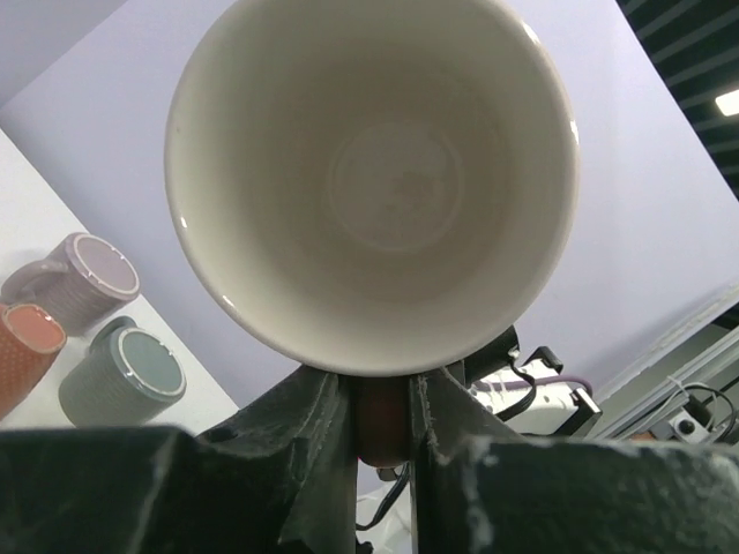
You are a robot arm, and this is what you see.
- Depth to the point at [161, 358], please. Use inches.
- about 22.9 inches
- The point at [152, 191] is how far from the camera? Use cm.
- about 83.9 centimetres
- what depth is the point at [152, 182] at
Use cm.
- about 83.7 centimetres
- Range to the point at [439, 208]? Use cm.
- about 14.3 centimetres
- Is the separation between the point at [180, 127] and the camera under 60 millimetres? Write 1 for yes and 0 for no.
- 0
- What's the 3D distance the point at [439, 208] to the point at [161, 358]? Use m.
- about 0.520 metres
